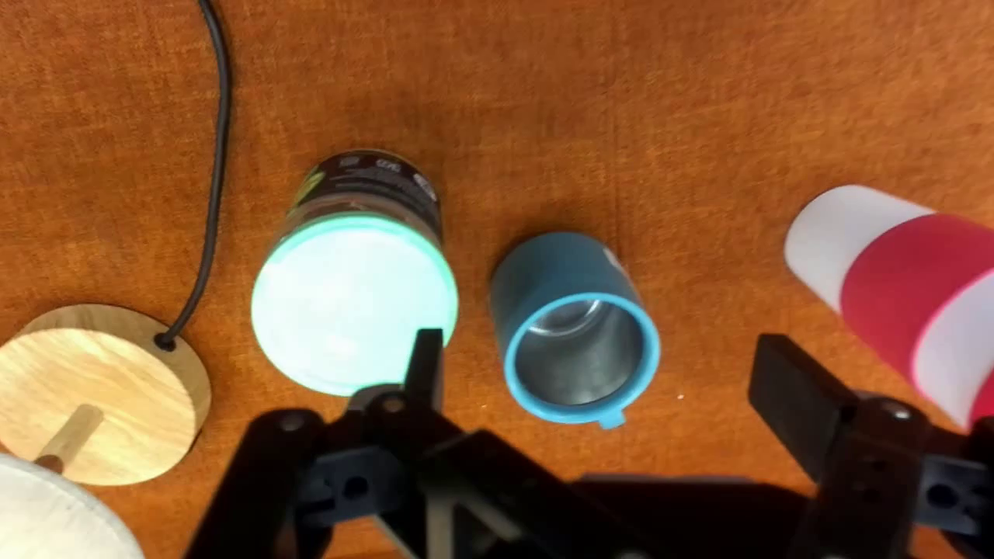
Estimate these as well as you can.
Grasp planning: width of the blue mug?
[1] 4.7 centimeters
[2] 7.9 centimeters
[2] 7.9 centimeters
How long is the blue mug please?
[1] 6.8 centimeters
[2] 11.2 centimeters
[2] 11.2 centimeters
How do the lid and the blue mug compare, which is closer to the camera?
[1] the lid
[2] the blue mug
[1] the lid
